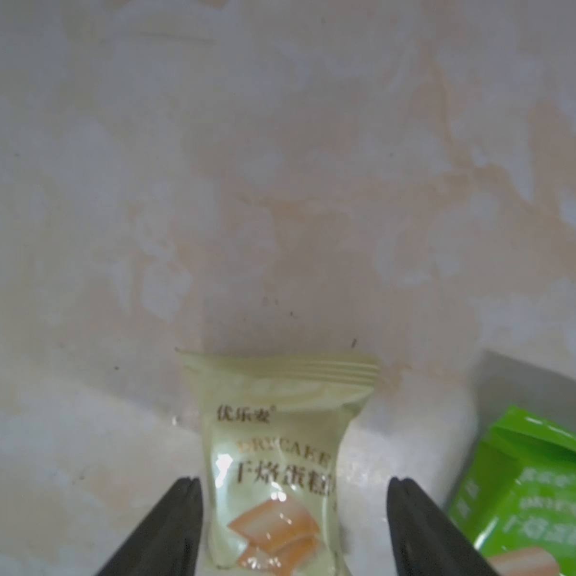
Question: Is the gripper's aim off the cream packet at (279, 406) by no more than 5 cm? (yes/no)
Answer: Yes.

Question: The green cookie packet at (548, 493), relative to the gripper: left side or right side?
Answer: Right.

